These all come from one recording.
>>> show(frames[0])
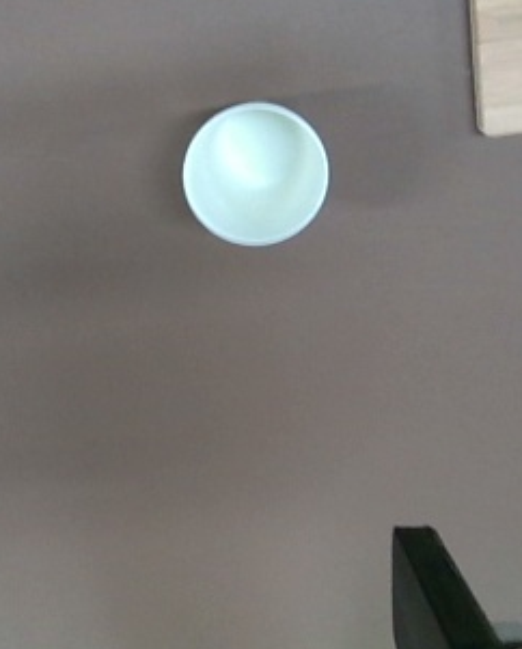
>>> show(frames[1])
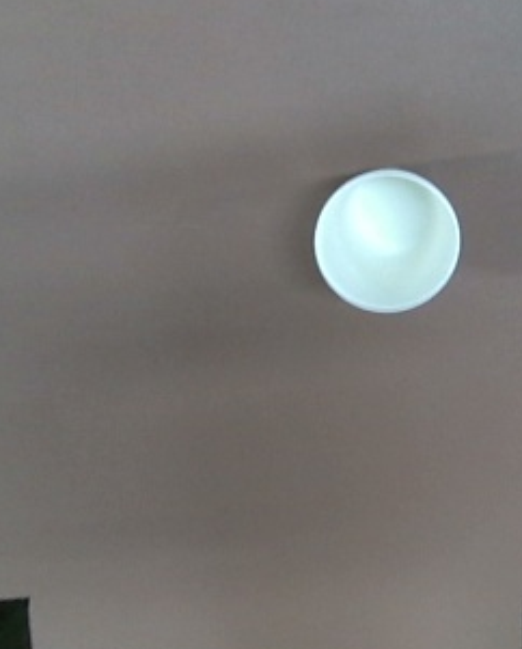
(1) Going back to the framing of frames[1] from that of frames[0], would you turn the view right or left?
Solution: Left
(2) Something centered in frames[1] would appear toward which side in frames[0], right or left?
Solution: Left
